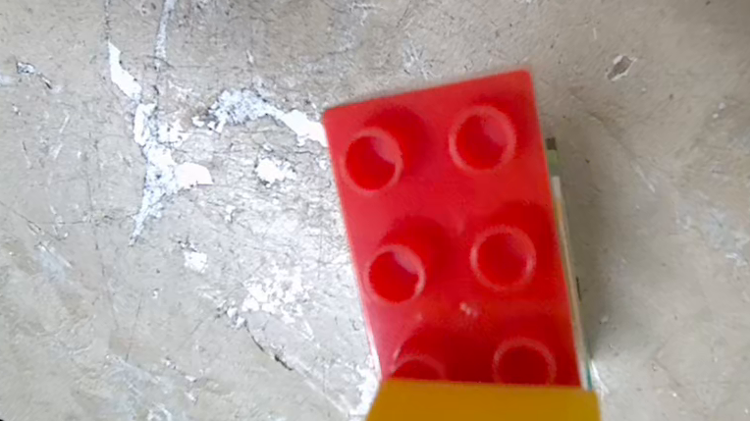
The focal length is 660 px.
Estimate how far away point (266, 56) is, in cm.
23.7
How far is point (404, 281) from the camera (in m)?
0.10
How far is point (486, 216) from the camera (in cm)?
9.9
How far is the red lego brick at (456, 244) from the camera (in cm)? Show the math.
Actual size ≈ 3.1 cm
Opposite edges: (356, 265), (556, 225)
Apparent size = sqrt((556 - 356)^2 + (265 - 225)^2) = 204 px
Depth = focal length * actual size / apparent size = 660 * 3.1 / 204 = 10.0 cm
